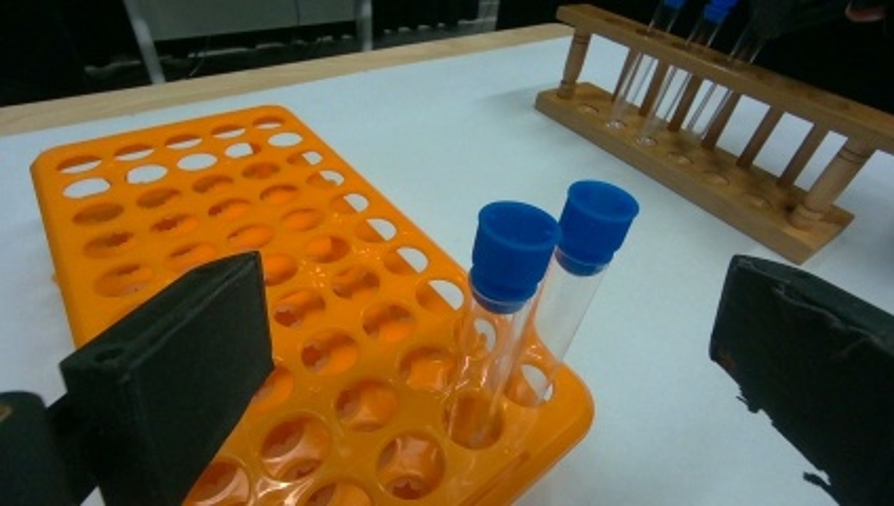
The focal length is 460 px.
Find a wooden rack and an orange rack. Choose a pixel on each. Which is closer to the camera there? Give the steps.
Wooden rack: at (789, 218), depth ≈ 29.0 cm
Orange rack: at (165, 197), depth ≈ 20.4 cm
Depths: 20.4 < 29.0
Closer to the camera: orange rack
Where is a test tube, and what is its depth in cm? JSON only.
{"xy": [517, 237], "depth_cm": 9.1}
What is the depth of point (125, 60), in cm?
177.8
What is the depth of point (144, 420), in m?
0.06
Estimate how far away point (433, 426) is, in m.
0.13
